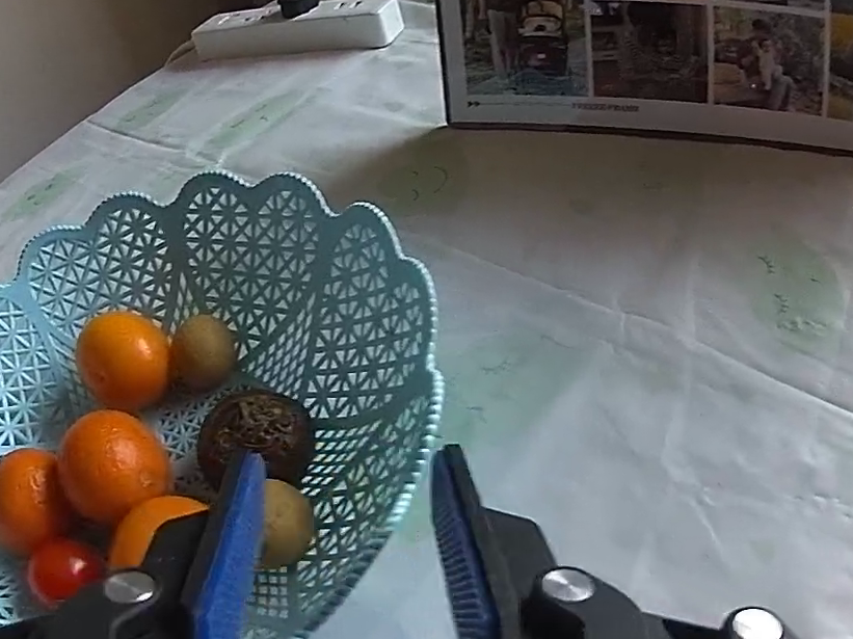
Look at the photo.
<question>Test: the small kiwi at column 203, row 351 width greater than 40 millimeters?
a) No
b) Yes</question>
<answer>a)</answer>
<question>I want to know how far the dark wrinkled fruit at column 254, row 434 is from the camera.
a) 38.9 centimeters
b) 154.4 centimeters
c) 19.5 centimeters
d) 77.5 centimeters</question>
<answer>c)</answer>
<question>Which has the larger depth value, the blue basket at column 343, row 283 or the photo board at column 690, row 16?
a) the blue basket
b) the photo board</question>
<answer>b)</answer>
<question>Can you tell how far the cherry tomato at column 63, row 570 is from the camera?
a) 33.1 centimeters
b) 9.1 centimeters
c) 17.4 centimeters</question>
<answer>c)</answer>
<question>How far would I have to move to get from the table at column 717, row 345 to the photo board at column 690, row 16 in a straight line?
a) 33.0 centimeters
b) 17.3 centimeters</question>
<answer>b)</answer>
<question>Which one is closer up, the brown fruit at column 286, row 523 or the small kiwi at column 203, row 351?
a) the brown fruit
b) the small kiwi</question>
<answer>a)</answer>
